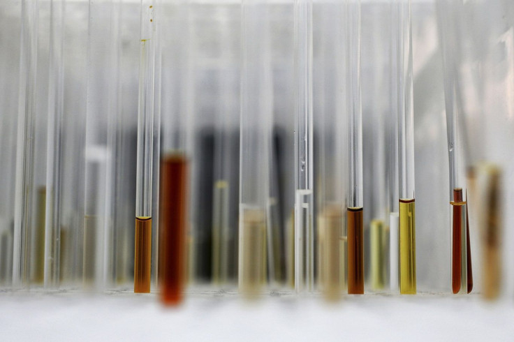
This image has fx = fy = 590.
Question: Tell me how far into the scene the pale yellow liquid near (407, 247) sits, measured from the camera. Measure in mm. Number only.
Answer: 271

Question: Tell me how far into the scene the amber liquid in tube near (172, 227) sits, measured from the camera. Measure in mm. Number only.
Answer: 268

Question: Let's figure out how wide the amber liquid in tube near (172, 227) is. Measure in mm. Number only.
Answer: 12

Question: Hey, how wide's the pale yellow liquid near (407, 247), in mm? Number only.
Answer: 7

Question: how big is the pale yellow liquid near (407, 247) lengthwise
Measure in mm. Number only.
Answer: 44

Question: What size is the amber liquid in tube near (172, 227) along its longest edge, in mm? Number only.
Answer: 68

